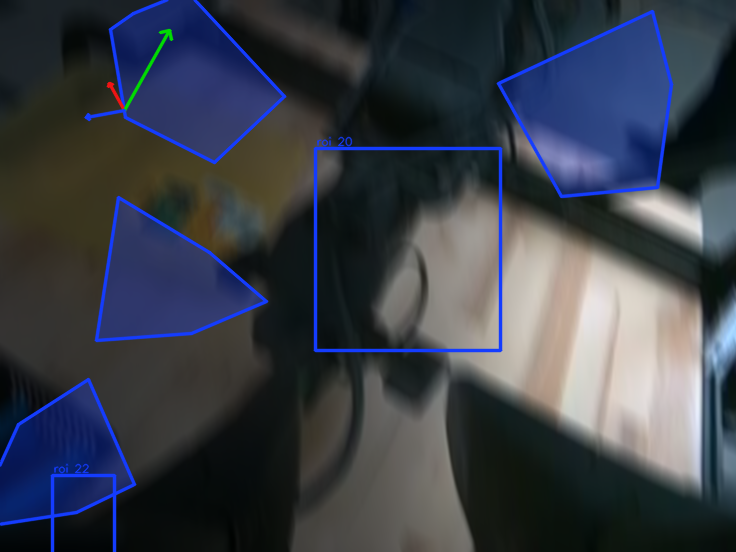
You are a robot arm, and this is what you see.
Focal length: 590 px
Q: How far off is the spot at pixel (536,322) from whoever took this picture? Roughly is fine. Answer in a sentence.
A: The depth of the spot at pixel (536,322) is 617mm.
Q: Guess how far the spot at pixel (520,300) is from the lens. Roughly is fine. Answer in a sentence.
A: From where the picture was taken, the spot at pixel (520,300) is about 630mm away.
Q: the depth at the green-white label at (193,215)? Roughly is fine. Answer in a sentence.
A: The green-white label at (193,215) lies at roughly 531mm from the camera.
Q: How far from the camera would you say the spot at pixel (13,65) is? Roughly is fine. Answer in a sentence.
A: The camera sees the spot at pixel (13,65) at a depth of 1927mm.
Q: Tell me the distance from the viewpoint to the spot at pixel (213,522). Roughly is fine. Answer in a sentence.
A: In this image, the depth of the spot at pixel (213,522) is roughly 55mm.
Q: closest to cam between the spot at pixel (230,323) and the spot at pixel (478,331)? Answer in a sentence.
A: When the spot at pixel (230,323) and the spot at pixel (478,331) are compared by distance to the camera, the closer is the spot at pixel (230,323).
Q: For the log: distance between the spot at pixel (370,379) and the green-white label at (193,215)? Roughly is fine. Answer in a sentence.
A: From the spot at pixel (370,379) to the green-white label at (193,215) it is 219mm.
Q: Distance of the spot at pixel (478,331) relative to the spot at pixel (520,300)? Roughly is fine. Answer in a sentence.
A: The distance of the spot at pixel (520,300) from the spot at pixel (478,331) is about 74mm.
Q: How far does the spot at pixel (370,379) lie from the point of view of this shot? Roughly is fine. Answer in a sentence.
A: By my estimate, the spot at pixel (370,379) is 508mm from the camera.
